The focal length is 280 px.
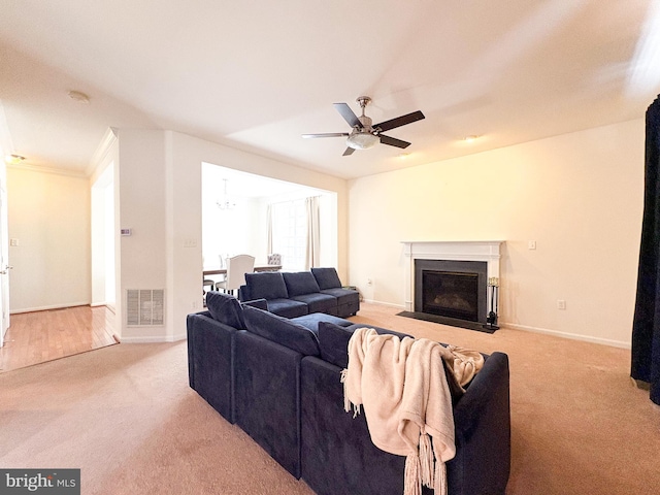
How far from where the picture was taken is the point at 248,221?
8.97 m

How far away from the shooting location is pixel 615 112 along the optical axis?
3.24 metres

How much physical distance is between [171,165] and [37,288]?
4228mm

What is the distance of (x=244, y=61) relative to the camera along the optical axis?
231cm

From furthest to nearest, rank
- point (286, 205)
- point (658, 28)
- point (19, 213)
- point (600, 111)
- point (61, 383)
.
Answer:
point (286, 205), point (19, 213), point (600, 111), point (61, 383), point (658, 28)

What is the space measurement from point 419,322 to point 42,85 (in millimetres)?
5408

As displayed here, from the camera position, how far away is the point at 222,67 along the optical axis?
2396mm

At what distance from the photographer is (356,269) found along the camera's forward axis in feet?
21.4

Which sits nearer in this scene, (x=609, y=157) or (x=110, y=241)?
(x=609, y=157)

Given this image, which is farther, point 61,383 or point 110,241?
point 110,241

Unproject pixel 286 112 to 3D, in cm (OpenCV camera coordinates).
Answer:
(-51, -157, 323)

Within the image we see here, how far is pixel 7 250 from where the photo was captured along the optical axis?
15.1 ft

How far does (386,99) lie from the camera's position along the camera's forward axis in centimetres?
291

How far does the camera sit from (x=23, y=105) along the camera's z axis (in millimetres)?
3018

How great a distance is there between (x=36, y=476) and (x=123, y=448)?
1.29ft

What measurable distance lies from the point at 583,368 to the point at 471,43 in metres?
3.35

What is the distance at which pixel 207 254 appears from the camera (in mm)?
8164

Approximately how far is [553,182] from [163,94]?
5.09 meters

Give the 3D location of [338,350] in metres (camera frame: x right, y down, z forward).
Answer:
(0.04, 0.51, 1.37)

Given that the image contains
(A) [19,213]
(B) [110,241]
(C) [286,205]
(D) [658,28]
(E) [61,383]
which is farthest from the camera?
(C) [286,205]

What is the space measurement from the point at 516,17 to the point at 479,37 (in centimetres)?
24

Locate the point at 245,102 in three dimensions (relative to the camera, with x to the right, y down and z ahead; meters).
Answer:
(-0.91, -1.57, 3.00)
